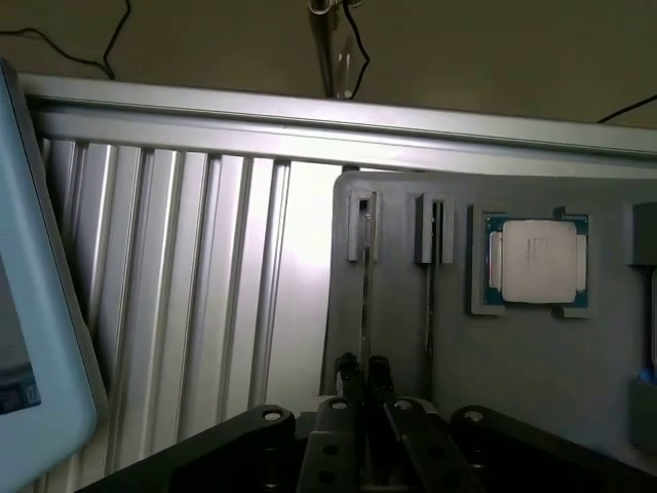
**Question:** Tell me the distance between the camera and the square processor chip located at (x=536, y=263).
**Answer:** 20.4 centimetres

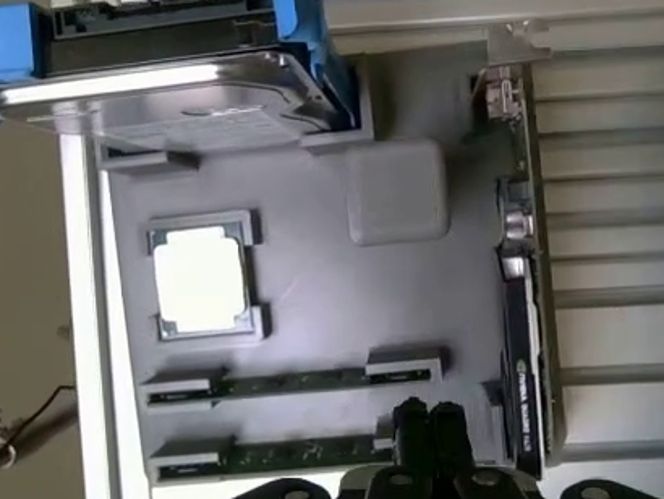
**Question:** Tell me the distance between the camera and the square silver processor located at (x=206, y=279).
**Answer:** 31.5 centimetres

